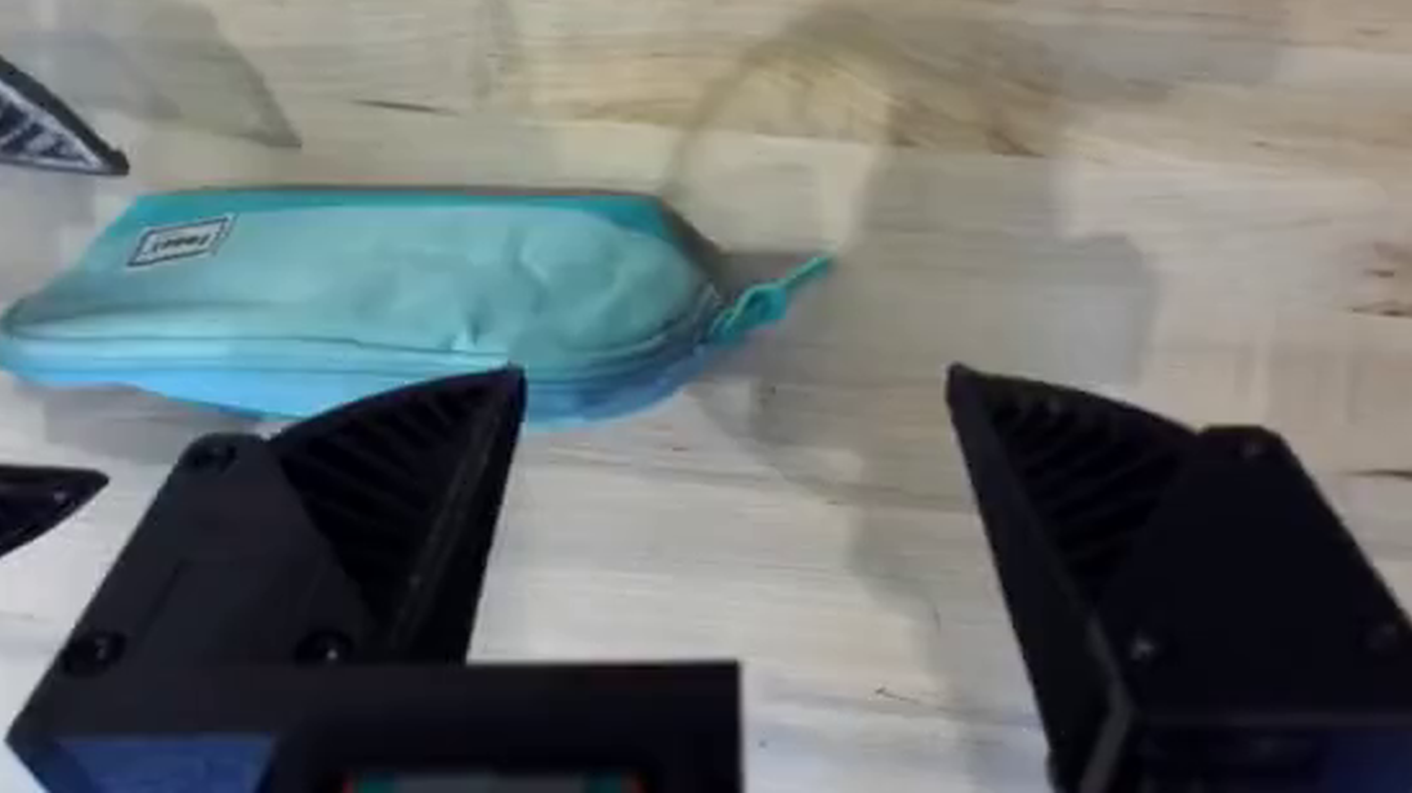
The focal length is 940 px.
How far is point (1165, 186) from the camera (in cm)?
33.8
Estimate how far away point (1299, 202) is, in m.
0.34
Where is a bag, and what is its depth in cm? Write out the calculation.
Position in the image: (380, 287)
Endpoints: (30, 292), (783, 314)
Size in pixels = sqrt((783 - 30)**2 + (314 - 292)**2) = 753 px
True size ~ 25.1 cm
Depth = focal length * true size / size in pixels = 940 * 25.1 / 753 = 31.3 cm
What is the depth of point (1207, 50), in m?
0.33
